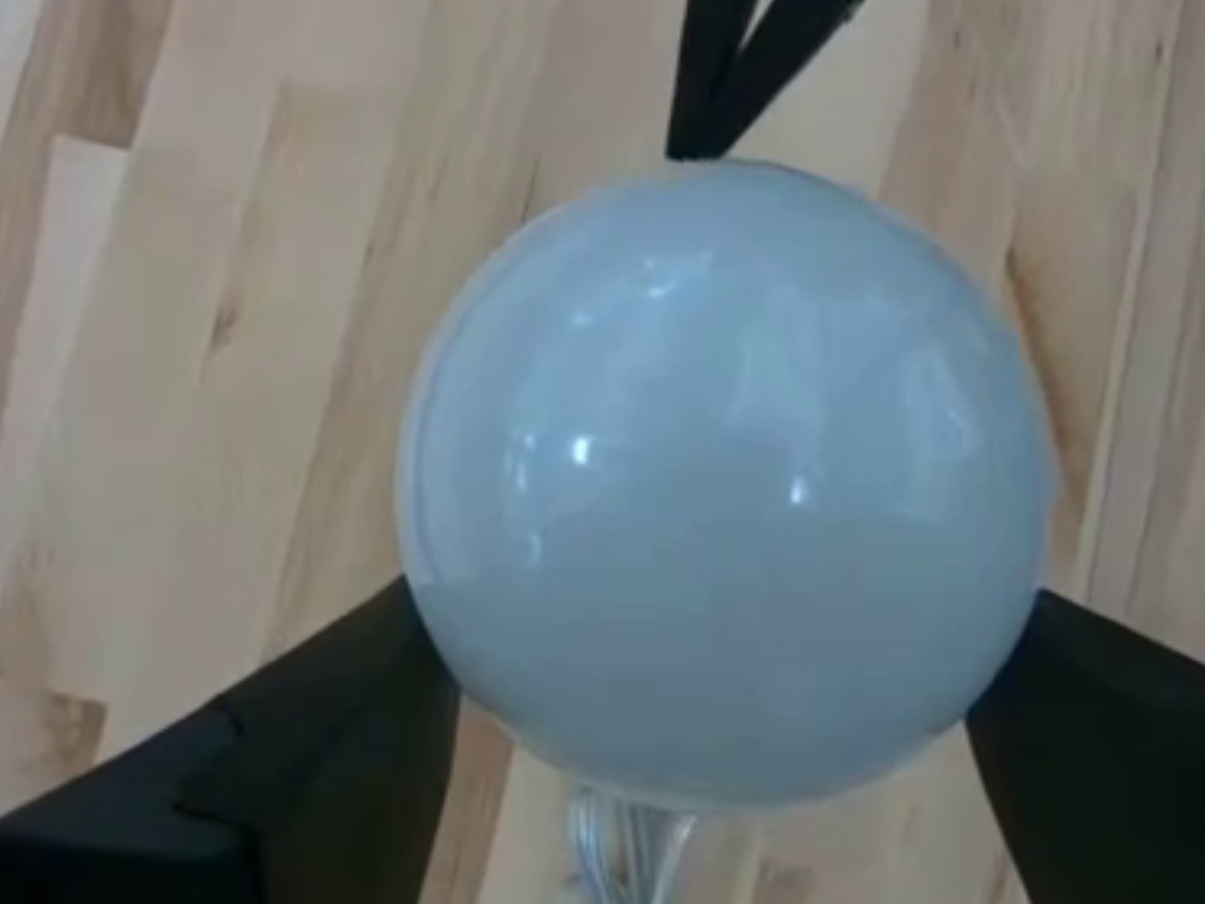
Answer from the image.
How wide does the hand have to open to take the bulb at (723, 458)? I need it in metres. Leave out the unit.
0.056
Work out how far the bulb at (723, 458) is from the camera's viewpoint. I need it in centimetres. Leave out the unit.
8.1
